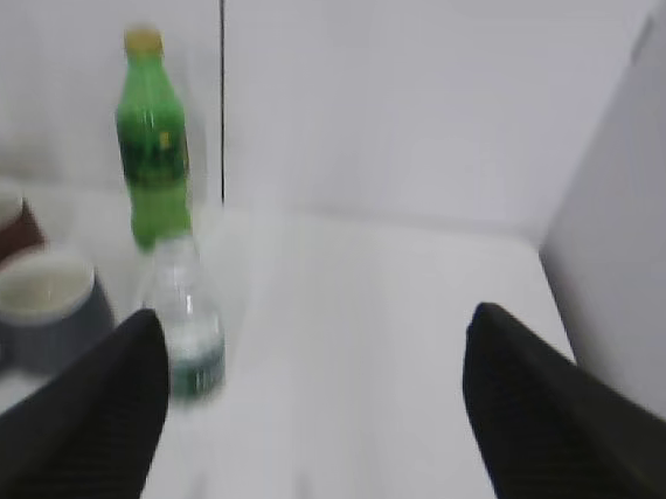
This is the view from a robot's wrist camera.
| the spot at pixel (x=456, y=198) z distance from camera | 63.9 centimeters |
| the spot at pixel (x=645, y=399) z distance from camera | 49.5 centimeters |
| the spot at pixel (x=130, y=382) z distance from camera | 9.9 centimeters |
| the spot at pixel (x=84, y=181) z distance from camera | 65.5 centimeters |
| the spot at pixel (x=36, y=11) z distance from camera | 52.1 centimeters |
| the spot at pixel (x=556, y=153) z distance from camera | 60.0 centimeters |
